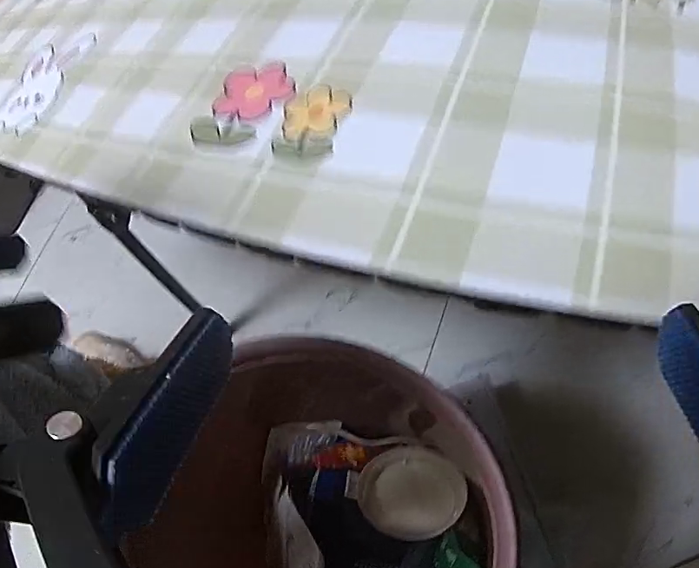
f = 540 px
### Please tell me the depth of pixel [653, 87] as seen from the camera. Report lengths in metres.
0.179 metres.

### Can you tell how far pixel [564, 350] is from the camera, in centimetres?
62.9 centimetres.

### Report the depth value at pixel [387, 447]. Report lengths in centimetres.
46.9 centimetres.

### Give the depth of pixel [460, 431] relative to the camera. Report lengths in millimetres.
297 millimetres.

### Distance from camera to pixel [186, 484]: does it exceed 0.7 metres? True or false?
False.

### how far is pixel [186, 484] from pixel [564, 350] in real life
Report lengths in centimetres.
46.6 centimetres.

